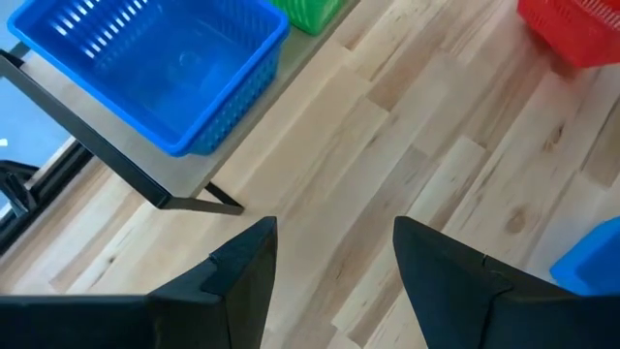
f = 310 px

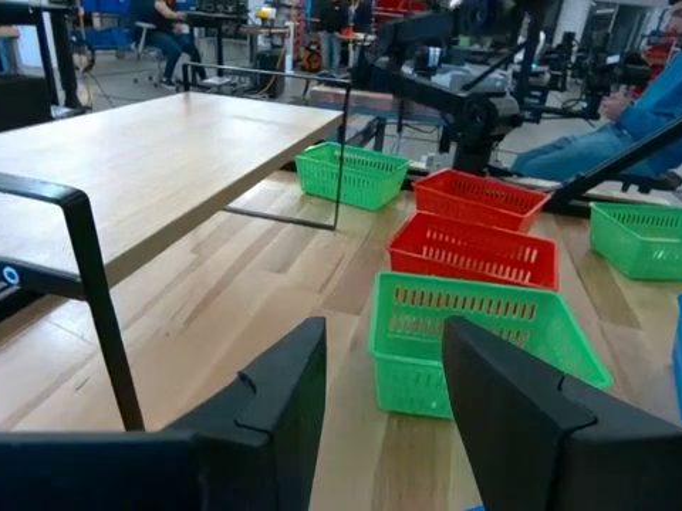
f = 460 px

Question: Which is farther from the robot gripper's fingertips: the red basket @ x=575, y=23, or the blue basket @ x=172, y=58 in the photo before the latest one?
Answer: The red basket.

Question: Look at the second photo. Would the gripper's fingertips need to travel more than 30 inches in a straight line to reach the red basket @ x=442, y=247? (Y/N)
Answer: N.

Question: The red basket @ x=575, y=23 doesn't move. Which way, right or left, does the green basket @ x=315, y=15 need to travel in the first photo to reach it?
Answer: Right.

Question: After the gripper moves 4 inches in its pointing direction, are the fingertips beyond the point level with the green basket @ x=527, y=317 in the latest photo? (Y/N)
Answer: N.

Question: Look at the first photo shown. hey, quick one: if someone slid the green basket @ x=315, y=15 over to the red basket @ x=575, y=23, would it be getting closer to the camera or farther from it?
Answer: Farther.

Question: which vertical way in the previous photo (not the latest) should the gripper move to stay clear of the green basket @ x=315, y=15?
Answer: Down.

